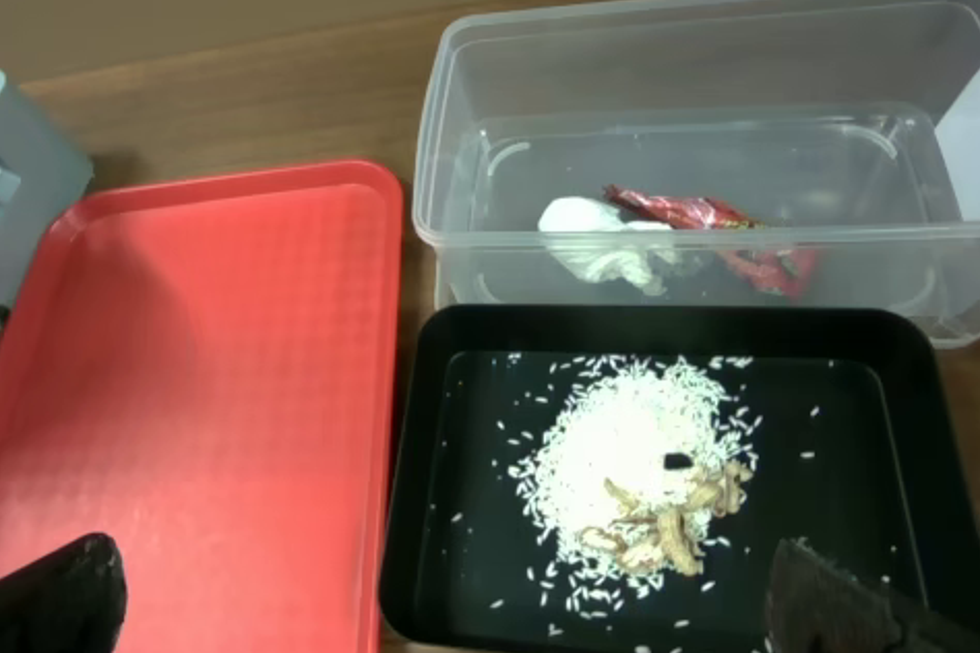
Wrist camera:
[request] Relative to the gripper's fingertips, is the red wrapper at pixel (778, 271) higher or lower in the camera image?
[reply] higher
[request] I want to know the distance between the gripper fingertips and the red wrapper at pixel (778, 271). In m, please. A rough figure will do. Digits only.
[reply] 0.31
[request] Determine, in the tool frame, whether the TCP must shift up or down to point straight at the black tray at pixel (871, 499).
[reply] down
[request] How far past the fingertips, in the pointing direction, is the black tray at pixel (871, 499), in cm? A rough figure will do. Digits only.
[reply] 20
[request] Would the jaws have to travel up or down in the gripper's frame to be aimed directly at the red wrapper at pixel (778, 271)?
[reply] down
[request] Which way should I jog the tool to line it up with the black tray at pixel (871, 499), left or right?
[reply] right
